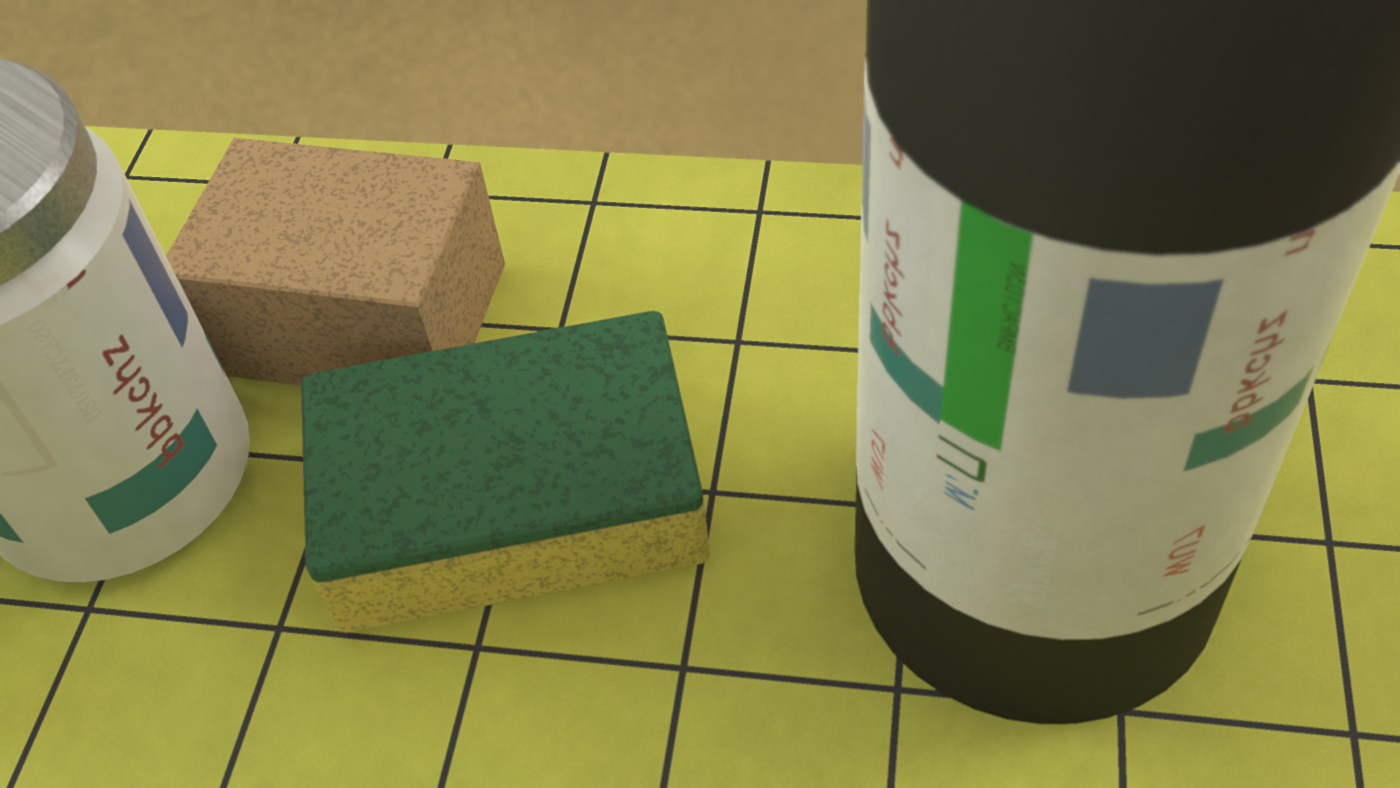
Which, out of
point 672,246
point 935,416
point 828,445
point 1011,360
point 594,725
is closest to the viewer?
point 1011,360

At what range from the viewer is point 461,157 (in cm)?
47.2

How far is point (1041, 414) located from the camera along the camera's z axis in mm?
256

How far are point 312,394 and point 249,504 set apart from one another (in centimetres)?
4.0

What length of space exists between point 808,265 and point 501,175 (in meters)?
0.10

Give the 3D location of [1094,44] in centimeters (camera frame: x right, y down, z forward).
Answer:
(5.1, -4.5, 19.5)

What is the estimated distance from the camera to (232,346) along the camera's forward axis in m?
0.41

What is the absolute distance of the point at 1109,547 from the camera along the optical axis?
0.28 meters

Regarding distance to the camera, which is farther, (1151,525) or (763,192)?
(763,192)

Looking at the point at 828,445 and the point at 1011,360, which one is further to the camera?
the point at 828,445

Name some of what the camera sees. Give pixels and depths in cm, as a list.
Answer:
- sponge (498, 472): 35.9 cm

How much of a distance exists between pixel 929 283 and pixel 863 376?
5.5cm

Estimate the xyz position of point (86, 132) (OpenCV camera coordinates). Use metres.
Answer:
(-0.132, -0.056, 0.325)

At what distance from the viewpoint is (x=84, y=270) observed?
0.32 metres

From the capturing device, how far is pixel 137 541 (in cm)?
37.0

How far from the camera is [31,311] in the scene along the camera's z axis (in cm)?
31.0

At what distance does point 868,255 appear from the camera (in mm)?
274

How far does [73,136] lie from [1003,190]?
0.20m
